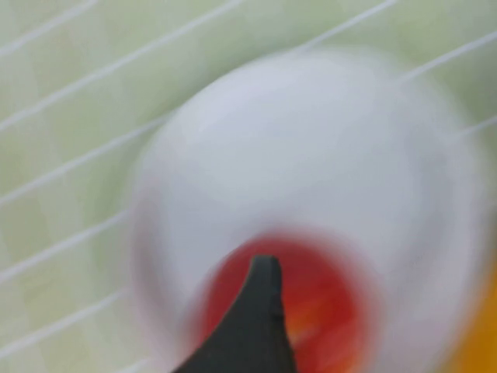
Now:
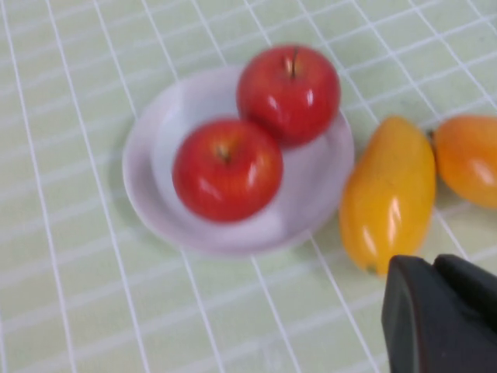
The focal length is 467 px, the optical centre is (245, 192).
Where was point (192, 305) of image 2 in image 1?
out of view
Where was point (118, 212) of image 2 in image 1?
[114, 317]
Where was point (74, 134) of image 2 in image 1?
[26, 186]
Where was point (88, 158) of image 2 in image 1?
[54, 228]
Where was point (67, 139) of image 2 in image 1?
[17, 195]
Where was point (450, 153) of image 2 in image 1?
out of view
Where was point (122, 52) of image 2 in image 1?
[64, 23]
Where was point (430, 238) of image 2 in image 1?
out of view
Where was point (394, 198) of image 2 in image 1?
out of view
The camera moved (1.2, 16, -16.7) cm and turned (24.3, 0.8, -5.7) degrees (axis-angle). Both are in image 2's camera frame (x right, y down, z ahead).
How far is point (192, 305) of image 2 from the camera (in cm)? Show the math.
In image 1: out of view, so can't triangulate
Depth by eye: about 34.7 cm
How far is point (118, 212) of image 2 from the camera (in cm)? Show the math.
In image 1: (114, 317)
Lens distortion: small
Without the rotation = (114, 317) rotated by (-24.3, -0.8, 5.7) degrees = (48, 555)
Parallax in y = 555 - 212 = 343 px
Pixels from centre = 555 - 192 = 363 px
Depth = (focal length * move down - pixels from centre * move ahead) / parallax = (467 * 16 - 363 * (-16.7)) / 343 = (7472 - (-6062.1)) / 343 = 13534.1 / 343 = 39.5 cm
